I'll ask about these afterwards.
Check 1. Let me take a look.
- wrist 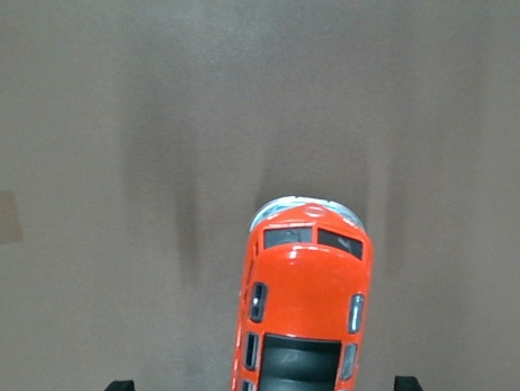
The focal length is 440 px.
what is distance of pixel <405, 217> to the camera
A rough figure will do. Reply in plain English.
From the lens, pixel <405, 217> is about 189 mm away.

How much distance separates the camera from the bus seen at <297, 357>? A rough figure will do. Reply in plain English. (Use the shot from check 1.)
In camera coordinates, the bus seen at <297, 357> has a depth of 148 mm.

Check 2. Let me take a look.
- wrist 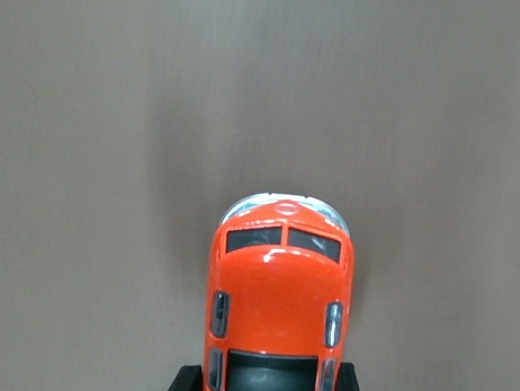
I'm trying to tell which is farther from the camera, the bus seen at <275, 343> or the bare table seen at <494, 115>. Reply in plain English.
Of the bus seen at <275, 343> and the bare table seen at <494, 115>, the one farther from the camera is the bare table.

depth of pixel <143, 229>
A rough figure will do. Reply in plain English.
The distance from the camera to pixel <143, 229> is 176 mm.

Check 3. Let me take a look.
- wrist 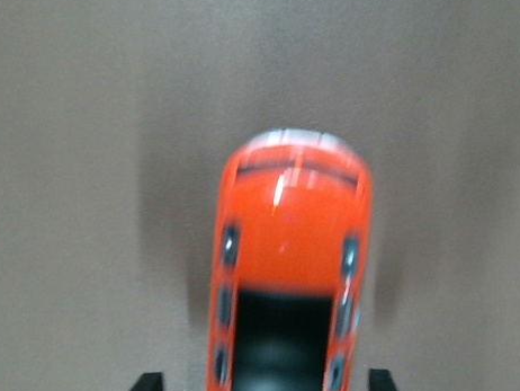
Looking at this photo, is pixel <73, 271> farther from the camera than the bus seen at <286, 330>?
Yes.

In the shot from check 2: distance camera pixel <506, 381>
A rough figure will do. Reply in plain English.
Pixel <506, 381> has a depth from the camera of 173 mm.

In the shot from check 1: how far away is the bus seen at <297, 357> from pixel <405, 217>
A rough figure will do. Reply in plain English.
Straight-line distance, pixel <405, 217> to the bus seen at <297, 357>: 81 mm.

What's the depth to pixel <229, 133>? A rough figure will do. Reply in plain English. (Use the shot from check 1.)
Pixel <229, 133> sits 188 mm from the camera.

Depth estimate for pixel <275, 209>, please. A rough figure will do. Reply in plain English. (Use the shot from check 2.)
The distance between the lens and pixel <275, 209> is 137 mm.

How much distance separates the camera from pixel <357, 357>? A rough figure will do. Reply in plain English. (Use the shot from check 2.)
The depth of pixel <357, 357> is 177 mm.

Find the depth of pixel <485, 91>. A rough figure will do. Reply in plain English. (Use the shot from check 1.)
The distance between the camera and pixel <485, 91> comes out to 181 mm.

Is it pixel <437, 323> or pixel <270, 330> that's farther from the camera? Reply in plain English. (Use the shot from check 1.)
Of pixel <437, 323> and pixel <270, 330>, the one sitting further away is pixel <437, 323>.

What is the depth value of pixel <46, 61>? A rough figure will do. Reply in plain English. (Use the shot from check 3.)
Pixel <46, 61> is at a depth of 164 mm.

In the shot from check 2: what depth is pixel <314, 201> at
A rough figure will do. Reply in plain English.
The distance between the lens and pixel <314, 201> is 149 mm.

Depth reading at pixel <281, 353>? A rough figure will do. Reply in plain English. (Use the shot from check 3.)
Looking through the camera, pixel <281, 353> is about 138 mm away.

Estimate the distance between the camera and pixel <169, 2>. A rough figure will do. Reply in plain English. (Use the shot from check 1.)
The distance between the lens and pixel <169, 2> is 183 mm.

